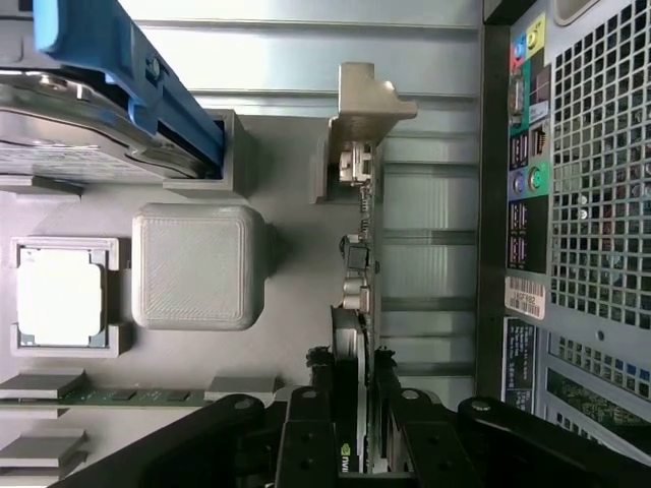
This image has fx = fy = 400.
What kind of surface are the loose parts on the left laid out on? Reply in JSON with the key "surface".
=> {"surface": "flat gray surface"}
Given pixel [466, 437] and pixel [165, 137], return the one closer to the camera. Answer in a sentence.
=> Comparing pixel [466, 437] with pixel [165, 137], the nearer to the camera is pixel [466, 437].
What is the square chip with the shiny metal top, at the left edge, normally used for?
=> It is a processor, used to carry out a computer's instructions.
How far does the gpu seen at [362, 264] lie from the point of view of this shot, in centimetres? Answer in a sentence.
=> The distance between the camera and the gpu seen at [362, 264] comes out to 14.6 cm.
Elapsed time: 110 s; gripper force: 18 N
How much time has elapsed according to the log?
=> 110 s
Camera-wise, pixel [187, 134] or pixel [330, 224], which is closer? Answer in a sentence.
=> Of pixel [330, 224] and pixel [187, 134], the one nearer the lens is pixel [187, 134].
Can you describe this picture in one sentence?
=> A black gripper holds a computer card on edge among other computer parts resting in gray holders, with a panel of ports and metal mesh on the right.
